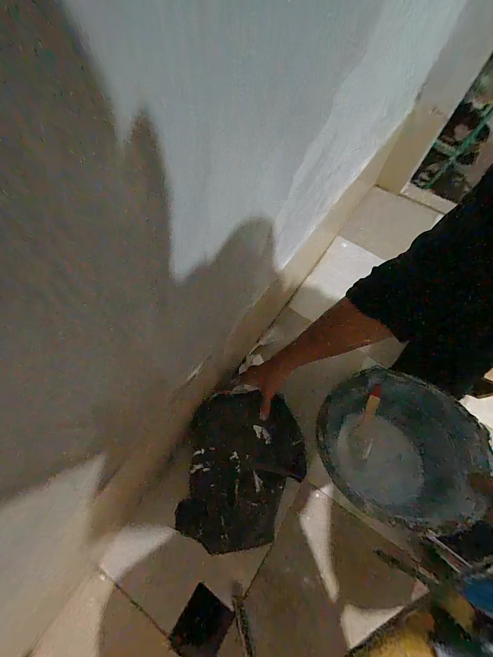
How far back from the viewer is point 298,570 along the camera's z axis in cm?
62.8

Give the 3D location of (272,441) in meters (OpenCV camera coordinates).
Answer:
(0.057, 0.248, 0.586)

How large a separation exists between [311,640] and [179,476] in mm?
400

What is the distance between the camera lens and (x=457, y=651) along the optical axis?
26.9cm

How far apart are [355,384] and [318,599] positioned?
48.5 centimetres

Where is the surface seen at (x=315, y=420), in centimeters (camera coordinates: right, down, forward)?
(14.9, 19.9, 58.0)

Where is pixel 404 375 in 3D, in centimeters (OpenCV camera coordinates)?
(30.7, 9.1, 52.0)

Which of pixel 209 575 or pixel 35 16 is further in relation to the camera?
pixel 209 575

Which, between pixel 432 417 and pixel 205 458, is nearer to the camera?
pixel 432 417

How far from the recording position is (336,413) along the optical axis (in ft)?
1.873

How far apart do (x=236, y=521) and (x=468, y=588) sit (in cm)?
38.2

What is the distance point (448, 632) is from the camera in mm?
280

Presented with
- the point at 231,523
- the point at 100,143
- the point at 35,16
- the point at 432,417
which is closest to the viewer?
the point at 35,16

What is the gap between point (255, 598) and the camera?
56.7 centimetres

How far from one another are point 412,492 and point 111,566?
0.622 metres

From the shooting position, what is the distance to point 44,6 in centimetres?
22.8

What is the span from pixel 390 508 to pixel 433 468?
0.108m

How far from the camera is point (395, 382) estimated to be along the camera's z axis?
0.525 meters

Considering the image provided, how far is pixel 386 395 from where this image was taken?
0.534 metres

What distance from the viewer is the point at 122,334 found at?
0.557m

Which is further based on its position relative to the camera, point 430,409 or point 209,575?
point 209,575

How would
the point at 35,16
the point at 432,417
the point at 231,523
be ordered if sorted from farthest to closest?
the point at 231,523 → the point at 432,417 → the point at 35,16

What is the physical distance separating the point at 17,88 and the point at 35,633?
920 mm
